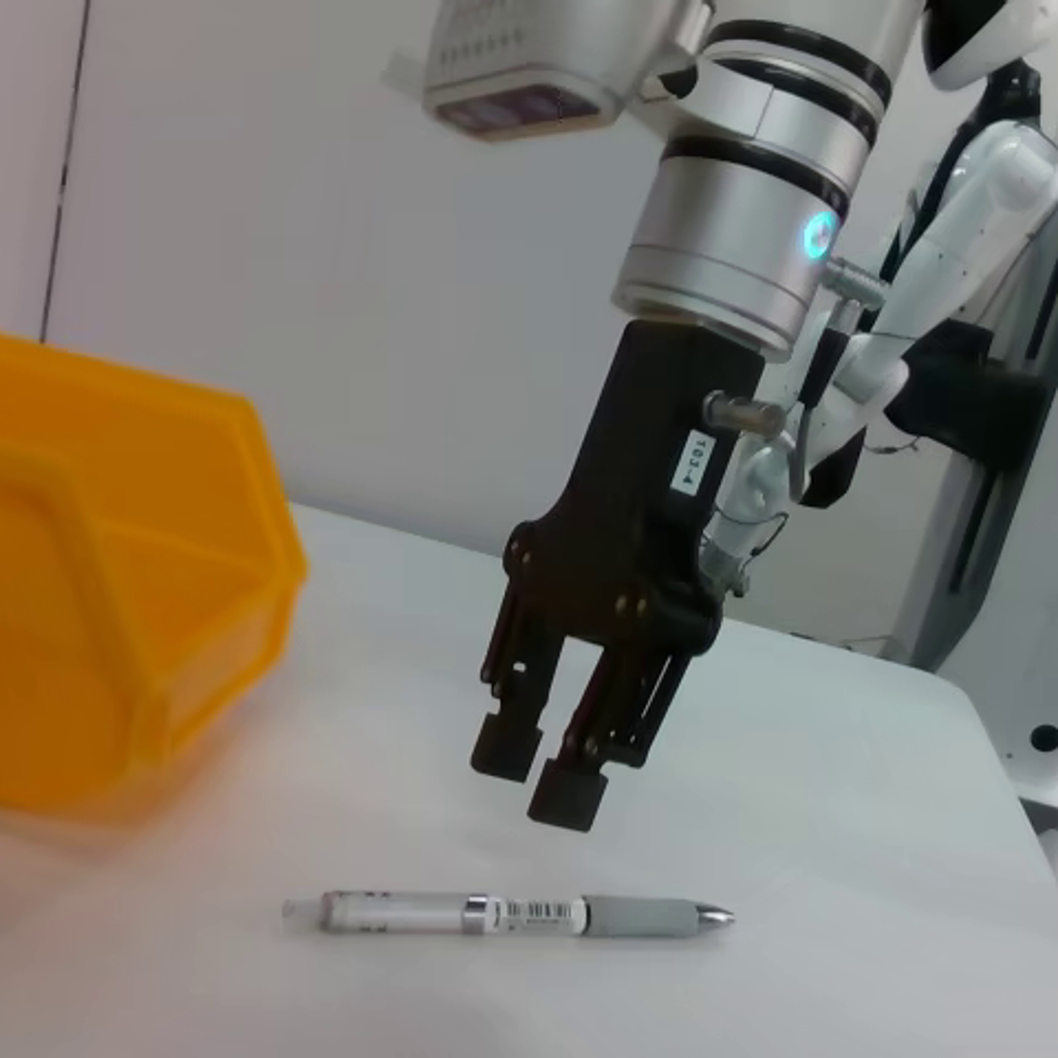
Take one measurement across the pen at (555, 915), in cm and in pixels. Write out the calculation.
Actual span ≈ 14.8 cm
Edges: (285, 911), (732, 918)
Span in the image = √((732 - 285)² + (918 - 911)²) = 447 px
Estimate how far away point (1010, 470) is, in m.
2.04
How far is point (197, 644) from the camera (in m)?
0.42
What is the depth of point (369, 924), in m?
0.40
